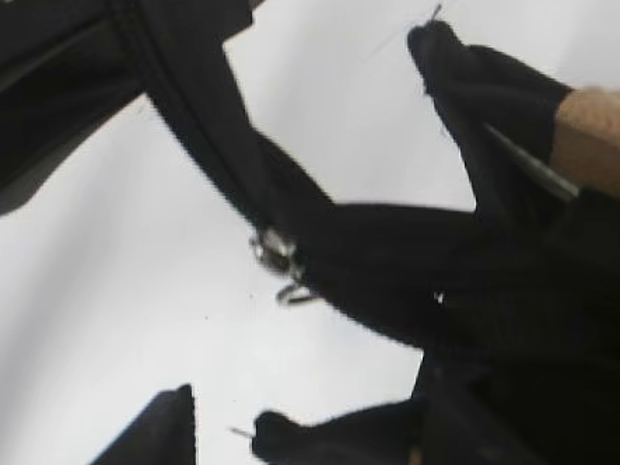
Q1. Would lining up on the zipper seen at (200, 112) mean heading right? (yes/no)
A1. no

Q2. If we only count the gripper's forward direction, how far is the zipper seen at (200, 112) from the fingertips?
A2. roughly 2.0 cm

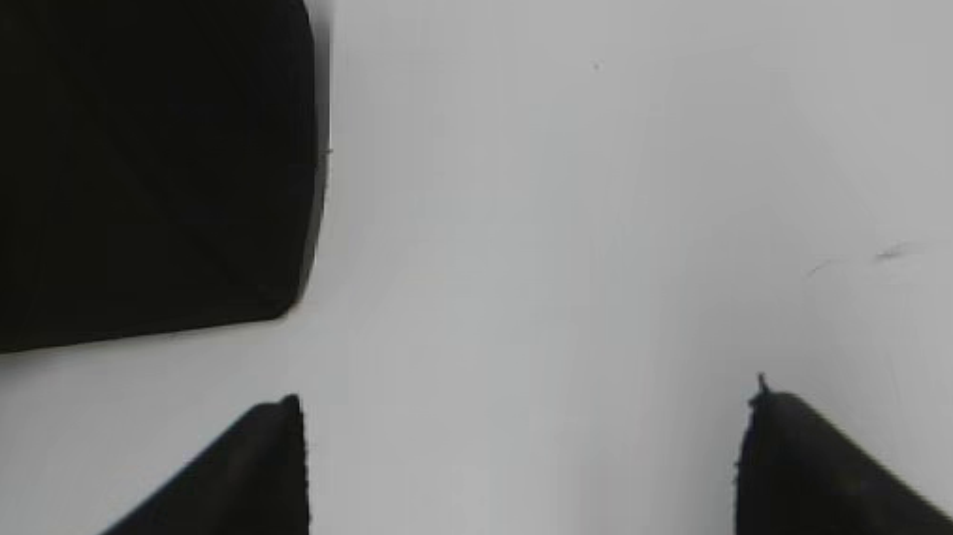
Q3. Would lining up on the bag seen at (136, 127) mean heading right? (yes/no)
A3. no

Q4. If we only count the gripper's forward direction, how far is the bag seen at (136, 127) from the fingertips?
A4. roughly 18.9 cm

